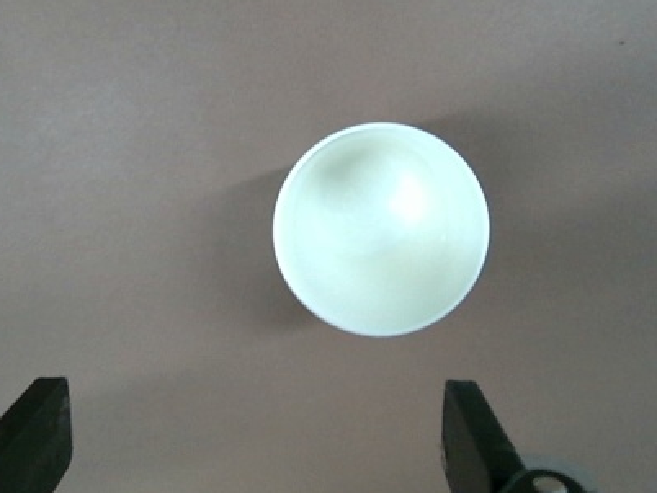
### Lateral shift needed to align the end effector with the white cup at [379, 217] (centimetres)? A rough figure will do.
right: 5 centimetres

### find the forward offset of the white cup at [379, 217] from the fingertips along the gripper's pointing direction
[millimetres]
145 millimetres

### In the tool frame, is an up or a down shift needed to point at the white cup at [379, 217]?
up

